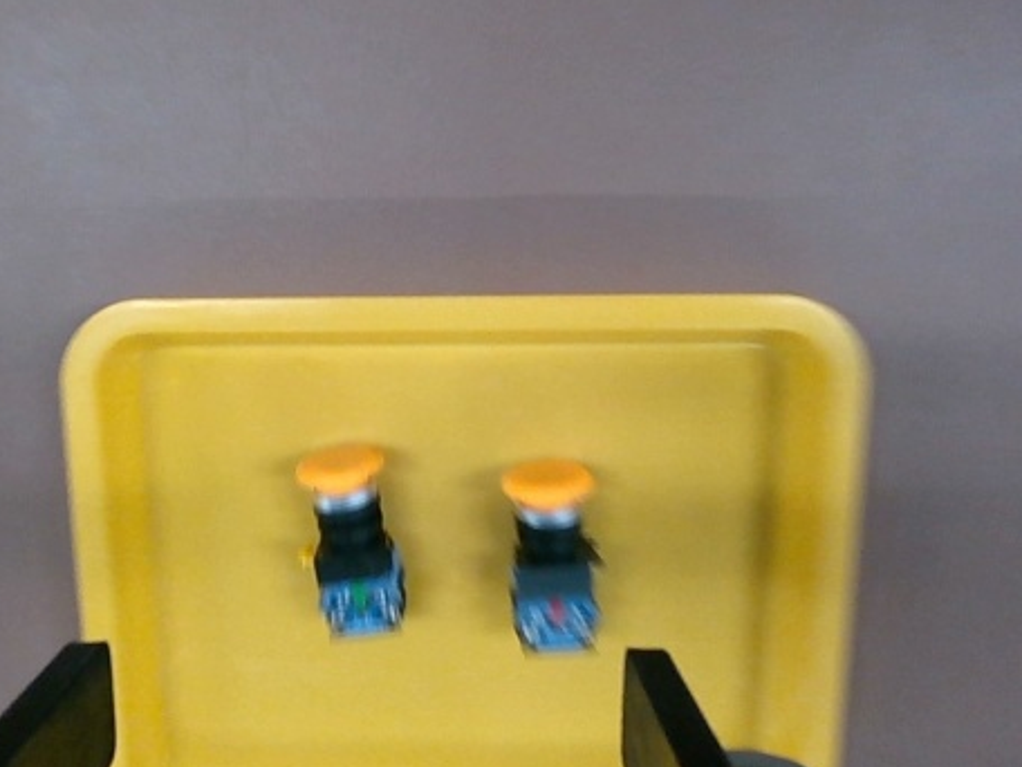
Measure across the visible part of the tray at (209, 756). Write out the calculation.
Physical span ~ 33.3 cm
Edges: (79, 586), (855, 586)
Apparent span = 855 - 79 = 776 px
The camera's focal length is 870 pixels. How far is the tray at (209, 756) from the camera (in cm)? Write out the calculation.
Distance = focal length * physical span / apparent span = 870 * 33.3 / 776 = 37.3 cm
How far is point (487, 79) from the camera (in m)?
0.36
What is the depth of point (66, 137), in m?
0.37
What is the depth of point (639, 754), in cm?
13.6
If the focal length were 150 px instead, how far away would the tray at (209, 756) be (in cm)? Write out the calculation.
Distance = focal length * physical span / apparent span = 150 * 33.3 / 776 = 6.4 cm
